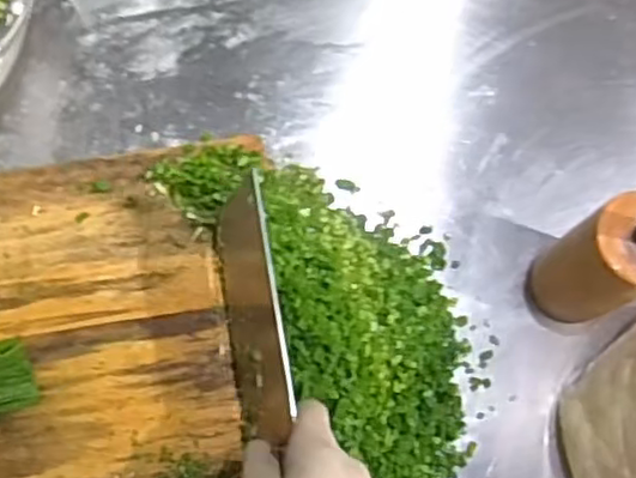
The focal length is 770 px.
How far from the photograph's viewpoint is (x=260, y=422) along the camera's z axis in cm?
52.0

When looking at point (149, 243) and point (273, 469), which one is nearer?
point (273, 469)

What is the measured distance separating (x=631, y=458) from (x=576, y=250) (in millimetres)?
162

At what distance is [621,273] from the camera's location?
1.776 ft

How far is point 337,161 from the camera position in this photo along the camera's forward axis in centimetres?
67.3

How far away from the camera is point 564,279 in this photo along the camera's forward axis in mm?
620

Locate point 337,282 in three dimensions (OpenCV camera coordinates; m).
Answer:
(0.013, 0.034, 0.564)

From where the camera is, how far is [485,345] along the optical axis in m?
0.64

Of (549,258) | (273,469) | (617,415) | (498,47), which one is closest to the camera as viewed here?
(273,469)

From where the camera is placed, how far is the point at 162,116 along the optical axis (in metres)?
0.66

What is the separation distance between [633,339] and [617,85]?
0.829 ft

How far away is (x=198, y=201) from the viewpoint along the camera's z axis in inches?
23.63

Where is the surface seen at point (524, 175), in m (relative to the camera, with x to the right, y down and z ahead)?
(0.177, -0.050, 0.688)

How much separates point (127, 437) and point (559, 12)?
1.708 feet

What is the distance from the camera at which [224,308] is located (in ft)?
1.91

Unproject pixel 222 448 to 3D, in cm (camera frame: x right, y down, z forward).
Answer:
(-7.1, 15.6, 54.9)

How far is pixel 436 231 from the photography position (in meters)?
0.66

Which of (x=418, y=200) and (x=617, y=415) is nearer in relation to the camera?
(x=617, y=415)

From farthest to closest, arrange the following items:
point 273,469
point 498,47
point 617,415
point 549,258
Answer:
point 498,47, point 549,258, point 617,415, point 273,469

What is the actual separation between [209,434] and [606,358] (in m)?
0.32

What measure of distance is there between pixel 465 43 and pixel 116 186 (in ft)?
1.09

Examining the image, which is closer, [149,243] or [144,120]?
[149,243]

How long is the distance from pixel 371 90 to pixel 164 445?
35.4 cm
